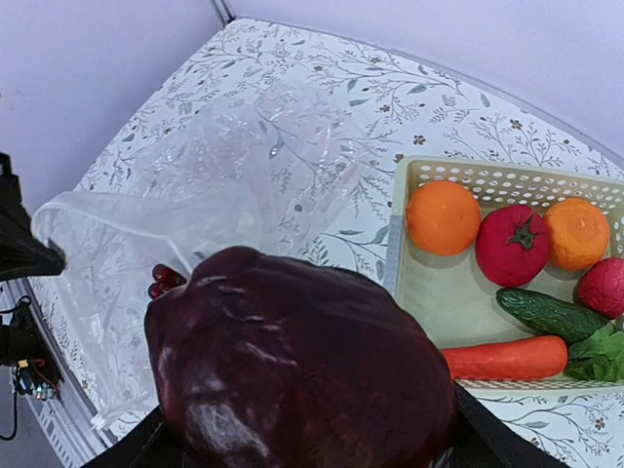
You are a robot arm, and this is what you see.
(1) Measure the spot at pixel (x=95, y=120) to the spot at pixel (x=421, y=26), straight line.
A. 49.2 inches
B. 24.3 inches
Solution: B
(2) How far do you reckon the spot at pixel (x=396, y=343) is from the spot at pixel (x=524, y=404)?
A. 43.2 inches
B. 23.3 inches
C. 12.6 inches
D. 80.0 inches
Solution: C
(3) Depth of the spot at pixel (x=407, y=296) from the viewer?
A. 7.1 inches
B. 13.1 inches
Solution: B
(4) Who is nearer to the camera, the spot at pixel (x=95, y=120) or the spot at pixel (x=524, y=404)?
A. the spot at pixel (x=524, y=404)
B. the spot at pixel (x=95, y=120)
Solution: A
